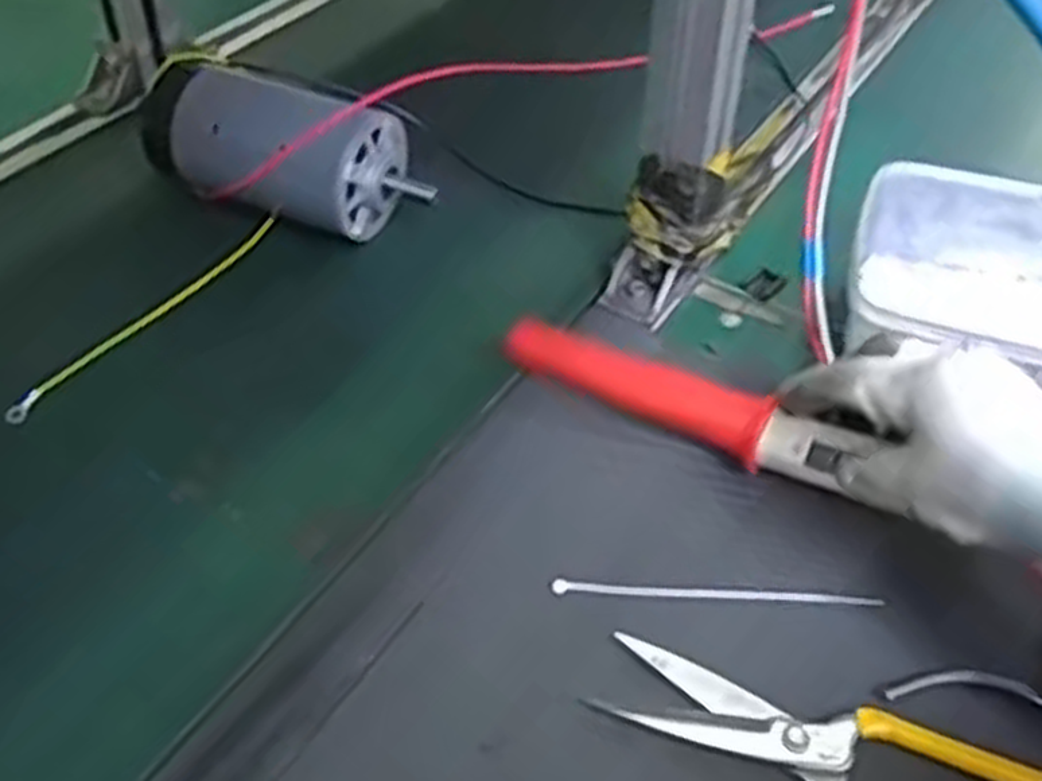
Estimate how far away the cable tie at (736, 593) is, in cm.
49.3
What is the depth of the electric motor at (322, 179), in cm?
69.3
